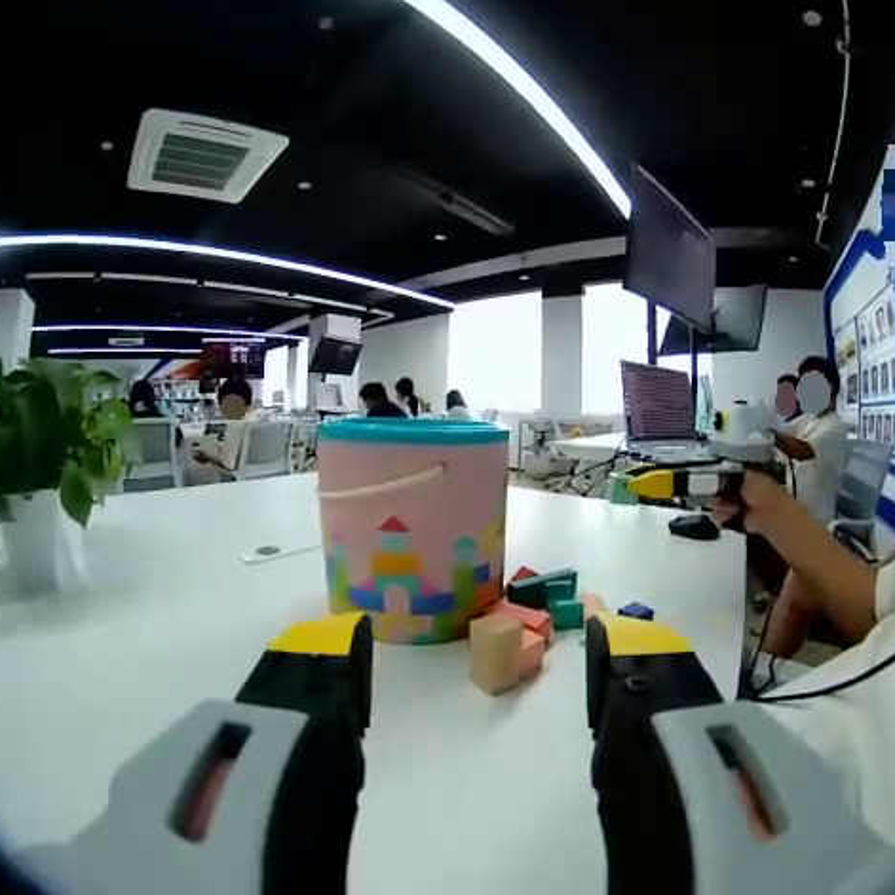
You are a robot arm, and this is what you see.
Can you tell me whether the bucket or the tan cube at 495,637 is closer to the camera?
the tan cube
How broad is the bucket?
17.5 cm
